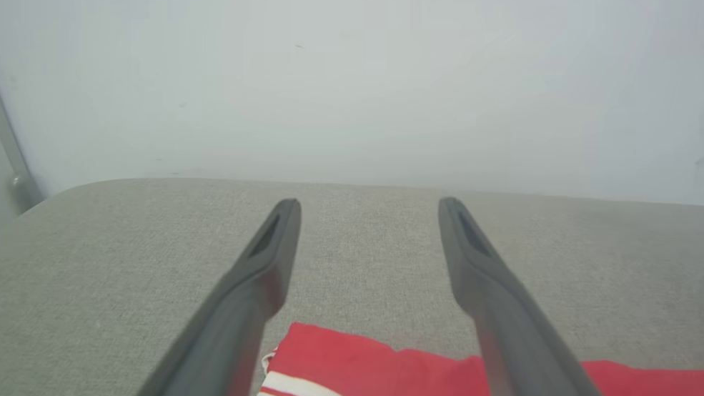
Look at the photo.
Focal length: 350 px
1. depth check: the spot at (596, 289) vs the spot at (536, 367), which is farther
The spot at (596, 289)
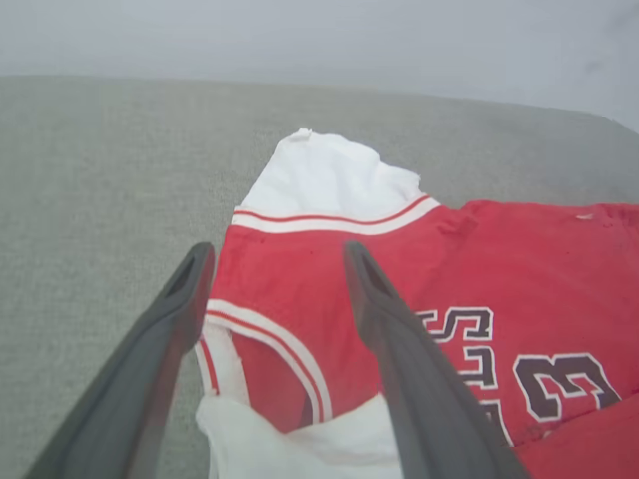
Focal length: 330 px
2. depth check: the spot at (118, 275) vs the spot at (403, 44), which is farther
The spot at (403, 44)
